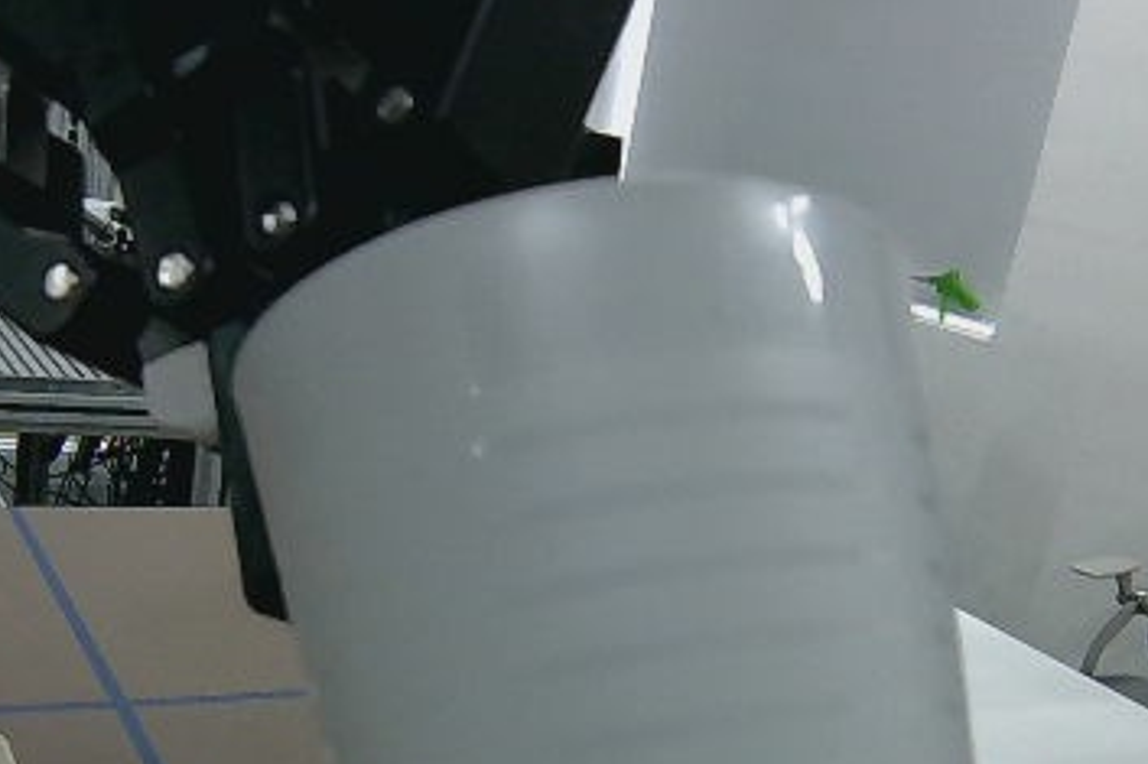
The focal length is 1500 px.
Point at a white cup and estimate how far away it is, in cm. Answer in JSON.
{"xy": [587, 437], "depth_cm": 16.7}
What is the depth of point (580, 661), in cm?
16.6
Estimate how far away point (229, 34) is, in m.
0.227
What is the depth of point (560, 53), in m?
0.223
